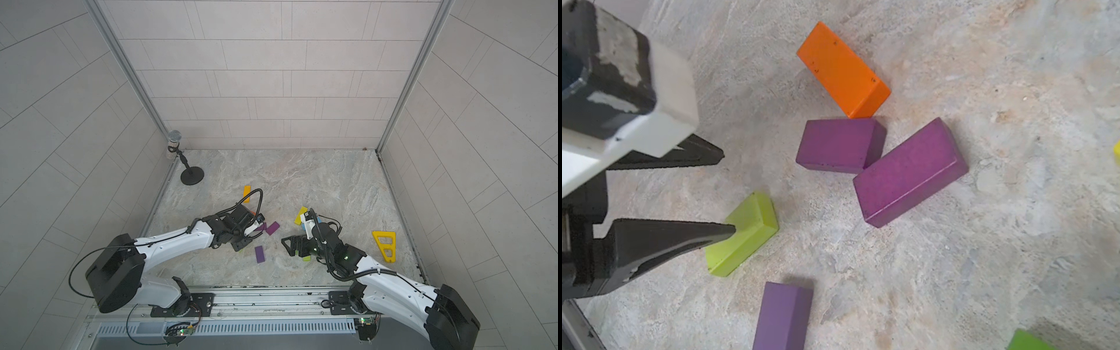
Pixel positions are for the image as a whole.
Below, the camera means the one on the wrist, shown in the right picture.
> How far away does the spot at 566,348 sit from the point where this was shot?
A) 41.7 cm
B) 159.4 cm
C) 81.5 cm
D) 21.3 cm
A)
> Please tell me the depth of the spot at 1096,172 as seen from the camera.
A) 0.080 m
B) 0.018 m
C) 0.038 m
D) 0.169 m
D)
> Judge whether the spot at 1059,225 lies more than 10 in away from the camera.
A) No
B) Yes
A)
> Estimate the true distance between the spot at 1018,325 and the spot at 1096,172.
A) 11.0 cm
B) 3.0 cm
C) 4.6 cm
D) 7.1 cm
D)
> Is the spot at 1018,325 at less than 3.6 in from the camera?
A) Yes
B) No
B)
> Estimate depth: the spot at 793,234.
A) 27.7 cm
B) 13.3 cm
A)
